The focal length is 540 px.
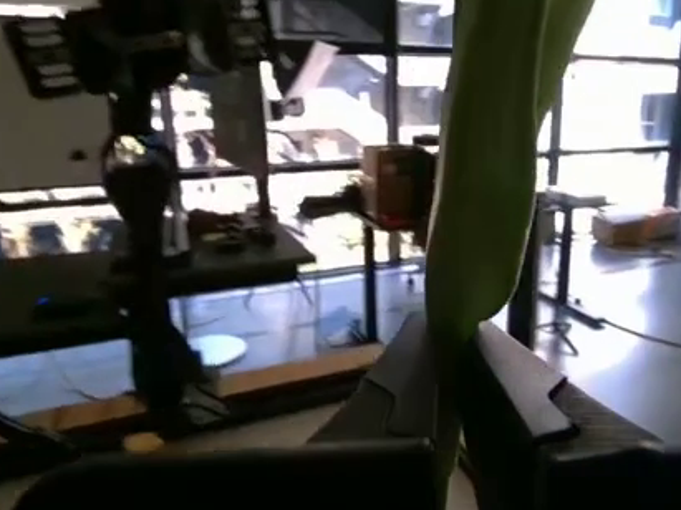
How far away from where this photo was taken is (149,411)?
2.908 ft

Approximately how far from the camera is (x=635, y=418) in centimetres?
224.9

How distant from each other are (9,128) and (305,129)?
68.87 inches

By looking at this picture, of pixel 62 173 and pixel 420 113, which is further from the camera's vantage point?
pixel 420 113

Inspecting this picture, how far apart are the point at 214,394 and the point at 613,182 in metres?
5.078

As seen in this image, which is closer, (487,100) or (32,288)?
(487,100)

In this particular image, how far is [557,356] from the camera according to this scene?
2.845 m

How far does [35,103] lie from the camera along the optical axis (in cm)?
306.4

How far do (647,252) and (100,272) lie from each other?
15.104 ft

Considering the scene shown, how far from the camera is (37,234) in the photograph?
3.387 m

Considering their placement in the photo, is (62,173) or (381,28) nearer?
(62,173)

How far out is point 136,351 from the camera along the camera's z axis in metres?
0.812

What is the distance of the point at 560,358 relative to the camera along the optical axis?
282.1 cm

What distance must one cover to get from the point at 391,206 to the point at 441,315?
2.573 m

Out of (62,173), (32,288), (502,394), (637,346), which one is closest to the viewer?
(502,394)

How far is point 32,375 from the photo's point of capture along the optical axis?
114.66 inches

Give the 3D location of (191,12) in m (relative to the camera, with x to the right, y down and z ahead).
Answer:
(-0.108, -0.179, 0.407)

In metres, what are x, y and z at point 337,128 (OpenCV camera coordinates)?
(-0.011, -0.940, 3.992)

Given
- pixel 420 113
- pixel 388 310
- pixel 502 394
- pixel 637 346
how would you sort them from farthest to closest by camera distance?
pixel 420 113 → pixel 388 310 → pixel 637 346 → pixel 502 394

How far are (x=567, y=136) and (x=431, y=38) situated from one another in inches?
63.51

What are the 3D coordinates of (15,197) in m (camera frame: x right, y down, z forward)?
(-1.812, -0.325, 3.259)

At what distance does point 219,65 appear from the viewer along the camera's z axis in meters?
0.422

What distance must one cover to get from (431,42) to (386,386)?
4395 mm
